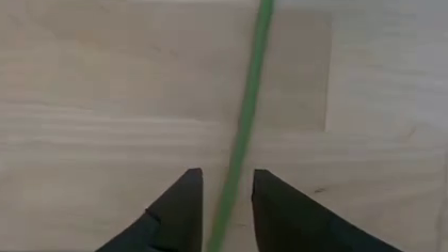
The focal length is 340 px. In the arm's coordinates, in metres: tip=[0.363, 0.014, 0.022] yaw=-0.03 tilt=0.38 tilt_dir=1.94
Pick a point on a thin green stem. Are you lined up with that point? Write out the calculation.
Thin green stem: at (254, 66)
Going straight down, the gripper lands at: (234, 166)
Error right in the picture ≈ 0.008 m
Error up in the picture ≈ 0.040 m
Picture right, in the arm's axes = (cos(yaw), sin(yaw)) = (cos(-0.03), sin(-0.03)) = (1.000, -0.030)
Picture up, in the arm's axes = (-sin(yaw), cos(yaw)) = (0.030, 1.000)
Move = error right × picture right + error up × picture up = 0.008 × (1.000, -0.030) + 0.040 × (0.030, 1.000) = (0.009, 0.040) m
Goal = tip + move = (0.363, 0.014) + (0.009, 0.040) = (0.372, 0.054) m
Distance to move = √(0.009² + 0.040²) = 0.041 m
Lined up (within 0.02 m)? 0.041 ≥ 0.02, so no
